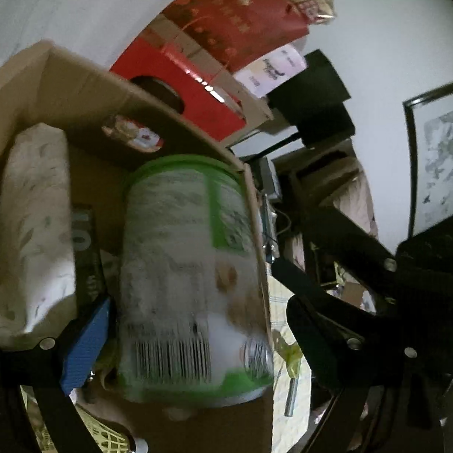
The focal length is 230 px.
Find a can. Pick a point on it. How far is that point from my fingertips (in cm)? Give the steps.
Where the fingertips would meet: pixel (201, 293), depth ≈ 13.1 cm
Can: pixel (194, 337), depth ≈ 8.9 cm
Forward = object depth - fingertip depth = 8.9 - 13.1 = -4.2 cm
Right of the fingertips ≈ -0.3 cm
Down from the fingertips ≈ 0.9 cm
Distance = √(forward² + right² + down²) = √((-4.2)² + (-0.3)² + 0.9²) = 4.3 cm
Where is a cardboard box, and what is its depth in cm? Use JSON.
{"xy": [46, 84], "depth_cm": 11.8}
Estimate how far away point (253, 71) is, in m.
0.413
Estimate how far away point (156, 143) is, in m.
0.194
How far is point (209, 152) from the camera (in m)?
0.204
